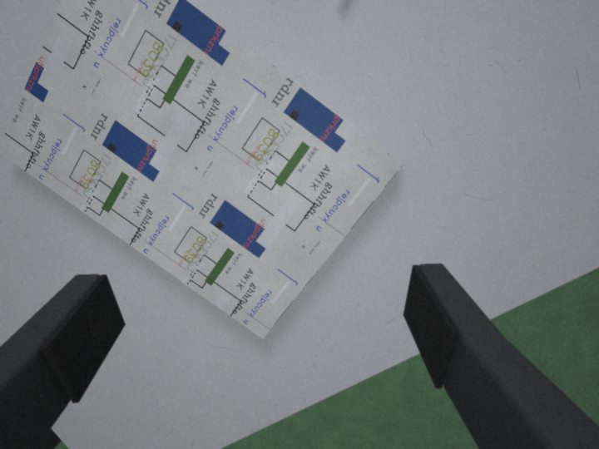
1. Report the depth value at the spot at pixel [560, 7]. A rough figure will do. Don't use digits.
Six inches
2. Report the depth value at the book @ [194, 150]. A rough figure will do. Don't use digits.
Seven inches
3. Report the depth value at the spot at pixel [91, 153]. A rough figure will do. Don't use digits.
Seven inches
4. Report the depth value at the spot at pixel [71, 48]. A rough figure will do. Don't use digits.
Six inches
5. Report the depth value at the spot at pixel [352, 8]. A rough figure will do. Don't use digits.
Six inches
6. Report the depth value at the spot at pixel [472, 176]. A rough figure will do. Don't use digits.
Seven inches
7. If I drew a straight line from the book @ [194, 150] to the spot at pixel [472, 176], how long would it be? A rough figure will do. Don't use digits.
Six inches
